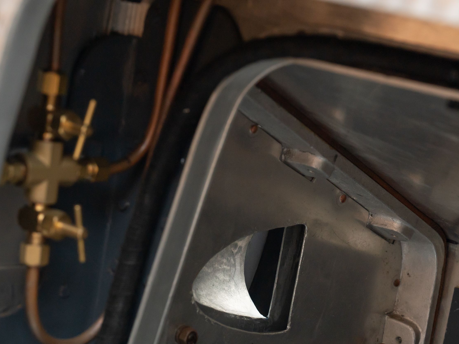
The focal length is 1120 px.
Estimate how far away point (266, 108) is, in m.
0.70
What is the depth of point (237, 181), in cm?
73.7
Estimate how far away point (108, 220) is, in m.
0.67
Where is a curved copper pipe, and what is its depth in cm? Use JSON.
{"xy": [37, 320], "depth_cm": 63.2}
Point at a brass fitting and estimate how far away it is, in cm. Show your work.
Position in the image: (50, 230)
Opposite edges: (22, 244), (83, 225)
Apparent span = sqrt((83 - 22)^2 + (244 - 225)^2) = 64 px
Real span ≈ 3.5 cm
Distance from the camera = focal length * real span / apparent span = 1120 * 3.5 / 64 = 61.2 cm
